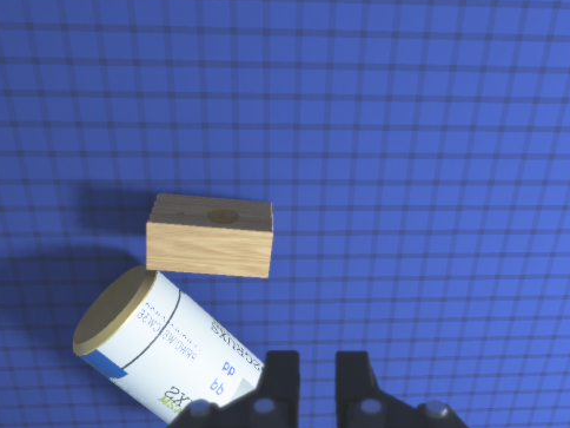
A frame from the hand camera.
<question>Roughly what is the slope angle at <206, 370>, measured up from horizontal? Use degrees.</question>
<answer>44</answer>
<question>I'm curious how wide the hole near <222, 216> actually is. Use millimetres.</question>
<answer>19</answer>
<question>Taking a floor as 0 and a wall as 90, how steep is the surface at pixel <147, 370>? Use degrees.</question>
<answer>7</answer>
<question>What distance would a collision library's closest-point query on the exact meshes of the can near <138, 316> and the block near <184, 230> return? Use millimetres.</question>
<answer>8</answer>
